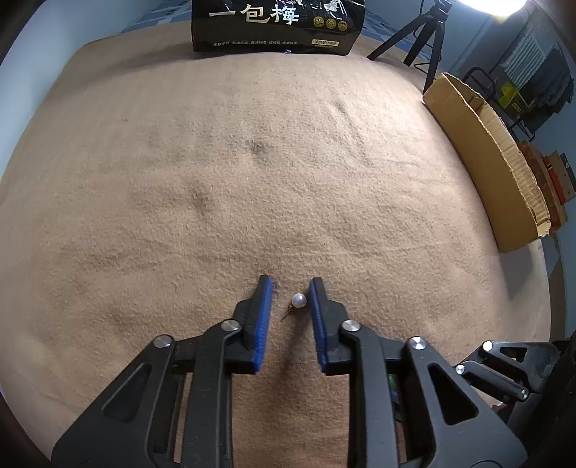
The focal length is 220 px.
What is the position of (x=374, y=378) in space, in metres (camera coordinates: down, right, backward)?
(0.045, 0.026, -0.052)

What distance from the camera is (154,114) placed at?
6.04 inches

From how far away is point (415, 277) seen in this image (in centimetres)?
14.3

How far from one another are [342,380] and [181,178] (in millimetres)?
167

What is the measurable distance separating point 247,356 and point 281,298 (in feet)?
0.18

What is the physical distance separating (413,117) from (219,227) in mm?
263

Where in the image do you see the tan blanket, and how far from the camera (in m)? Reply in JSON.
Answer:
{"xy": [251, 187], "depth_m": 0.144}

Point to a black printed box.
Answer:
(277, 25)

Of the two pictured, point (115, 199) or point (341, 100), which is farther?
point (341, 100)

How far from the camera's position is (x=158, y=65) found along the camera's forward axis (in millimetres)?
183

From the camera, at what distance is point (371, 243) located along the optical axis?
14.5cm

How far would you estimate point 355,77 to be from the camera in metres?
0.24

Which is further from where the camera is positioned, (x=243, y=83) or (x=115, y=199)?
(x=243, y=83)

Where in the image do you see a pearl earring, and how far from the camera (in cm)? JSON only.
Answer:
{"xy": [298, 300], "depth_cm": 11.9}

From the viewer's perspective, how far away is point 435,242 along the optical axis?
6.23 inches

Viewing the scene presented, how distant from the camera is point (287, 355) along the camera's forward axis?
0.11 metres

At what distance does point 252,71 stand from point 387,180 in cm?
18.2

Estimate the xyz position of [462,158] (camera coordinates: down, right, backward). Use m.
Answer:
(-0.092, 0.232, -0.217)

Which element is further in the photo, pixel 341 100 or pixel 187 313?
pixel 341 100

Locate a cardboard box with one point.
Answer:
(504, 169)

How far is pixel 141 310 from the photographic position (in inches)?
4.02
